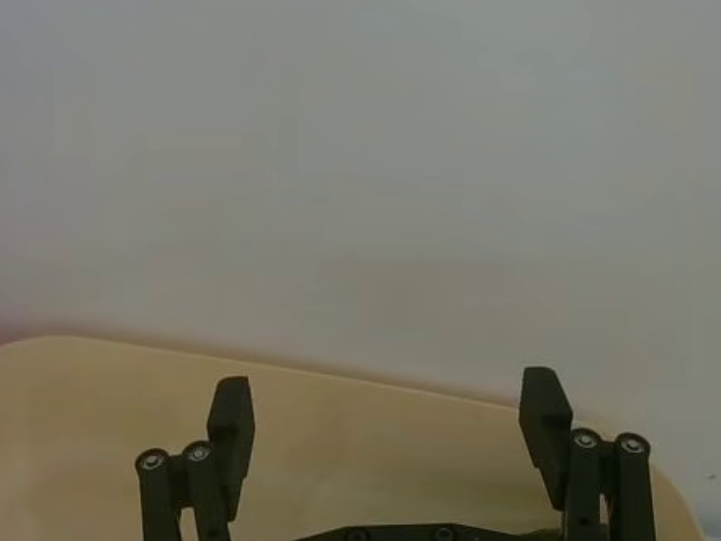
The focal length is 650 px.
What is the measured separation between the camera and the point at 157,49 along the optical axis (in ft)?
0.74

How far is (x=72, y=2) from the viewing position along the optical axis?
21.7 cm

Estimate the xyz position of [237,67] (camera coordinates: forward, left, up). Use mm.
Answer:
(229, 44, 73)

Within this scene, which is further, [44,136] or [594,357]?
[594,357]

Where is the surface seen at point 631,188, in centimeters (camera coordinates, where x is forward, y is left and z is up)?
(25.2, -10.7, 3.2)

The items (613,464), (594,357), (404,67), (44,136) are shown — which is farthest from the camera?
(594,357)

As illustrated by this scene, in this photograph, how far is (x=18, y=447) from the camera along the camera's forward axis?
0.32m

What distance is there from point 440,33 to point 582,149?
0.07 m

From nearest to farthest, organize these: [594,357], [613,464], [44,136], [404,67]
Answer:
[613,464] < [404,67] < [44,136] < [594,357]

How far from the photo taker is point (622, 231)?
26.6cm

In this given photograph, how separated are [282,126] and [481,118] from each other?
75 mm

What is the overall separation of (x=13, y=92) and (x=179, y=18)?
76 mm

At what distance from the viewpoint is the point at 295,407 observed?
32.3cm

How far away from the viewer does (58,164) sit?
26.1 cm

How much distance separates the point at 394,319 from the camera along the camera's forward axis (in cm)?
30.5

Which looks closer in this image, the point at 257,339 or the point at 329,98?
the point at 329,98

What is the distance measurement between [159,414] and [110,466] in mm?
41

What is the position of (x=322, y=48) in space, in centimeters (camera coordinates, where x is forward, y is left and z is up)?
(22.2, 1.3, 7.8)

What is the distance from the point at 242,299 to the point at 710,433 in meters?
0.26

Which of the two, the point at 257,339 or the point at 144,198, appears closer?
the point at 144,198

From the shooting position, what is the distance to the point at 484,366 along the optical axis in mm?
322

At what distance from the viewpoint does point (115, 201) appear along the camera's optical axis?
27.2cm

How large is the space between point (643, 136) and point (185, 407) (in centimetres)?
24.0
